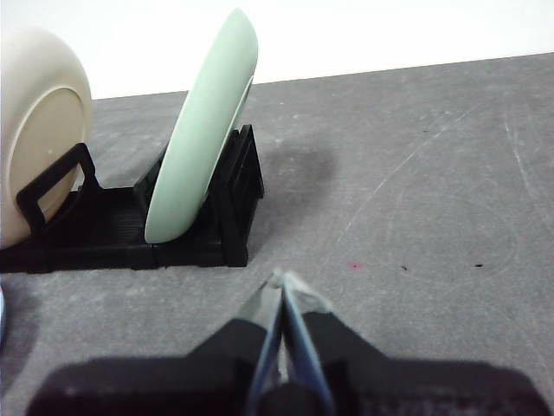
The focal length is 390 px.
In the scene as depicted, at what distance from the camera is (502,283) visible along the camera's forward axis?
0.272 meters

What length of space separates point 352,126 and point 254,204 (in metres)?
0.215

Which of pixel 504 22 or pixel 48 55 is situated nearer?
pixel 48 55

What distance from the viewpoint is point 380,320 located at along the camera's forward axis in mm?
260

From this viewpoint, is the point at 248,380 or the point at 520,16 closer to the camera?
the point at 248,380

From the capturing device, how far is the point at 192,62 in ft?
2.465

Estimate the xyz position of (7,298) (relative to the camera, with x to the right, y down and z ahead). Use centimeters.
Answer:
(-23.3, 7.7, 32.9)

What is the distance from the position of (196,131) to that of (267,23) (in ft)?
1.769

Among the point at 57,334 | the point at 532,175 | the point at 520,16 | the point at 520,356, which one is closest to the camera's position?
the point at 520,356

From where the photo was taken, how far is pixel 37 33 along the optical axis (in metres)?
0.303

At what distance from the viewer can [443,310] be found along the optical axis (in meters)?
0.260

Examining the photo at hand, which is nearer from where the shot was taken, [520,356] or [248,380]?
[248,380]

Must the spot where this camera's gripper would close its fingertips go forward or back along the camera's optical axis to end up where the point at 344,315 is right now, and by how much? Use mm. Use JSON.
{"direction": "forward", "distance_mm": 134}

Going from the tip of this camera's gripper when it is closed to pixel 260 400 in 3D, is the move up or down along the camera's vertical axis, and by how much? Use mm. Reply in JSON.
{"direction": "down", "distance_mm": 17}

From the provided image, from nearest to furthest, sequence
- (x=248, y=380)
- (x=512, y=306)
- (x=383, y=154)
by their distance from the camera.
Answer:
(x=248, y=380), (x=512, y=306), (x=383, y=154)

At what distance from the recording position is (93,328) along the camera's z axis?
289 mm

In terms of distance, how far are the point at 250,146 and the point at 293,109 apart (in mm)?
258

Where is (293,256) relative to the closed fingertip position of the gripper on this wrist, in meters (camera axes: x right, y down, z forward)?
(0.008, 0.015, 0.192)

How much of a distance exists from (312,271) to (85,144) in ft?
0.886

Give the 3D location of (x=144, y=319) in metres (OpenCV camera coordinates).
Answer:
(-0.102, 0.083, 0.289)

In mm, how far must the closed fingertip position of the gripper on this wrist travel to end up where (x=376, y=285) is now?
170

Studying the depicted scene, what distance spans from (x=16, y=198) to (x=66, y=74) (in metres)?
0.111

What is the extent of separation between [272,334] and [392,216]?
0.896ft

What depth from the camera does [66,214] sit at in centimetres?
37.7

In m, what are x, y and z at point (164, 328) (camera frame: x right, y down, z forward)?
(-0.085, 0.087, 0.279)

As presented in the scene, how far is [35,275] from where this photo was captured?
35.0 centimetres

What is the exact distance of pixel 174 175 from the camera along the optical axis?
9.39 inches
